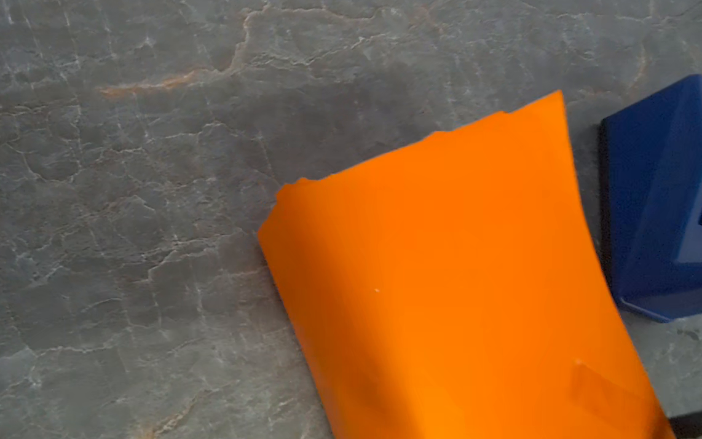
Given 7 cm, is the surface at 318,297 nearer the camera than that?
No
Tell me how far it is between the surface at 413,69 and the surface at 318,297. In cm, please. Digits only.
20
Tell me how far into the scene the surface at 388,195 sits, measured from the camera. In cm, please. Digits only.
18
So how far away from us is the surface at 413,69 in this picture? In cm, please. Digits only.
32
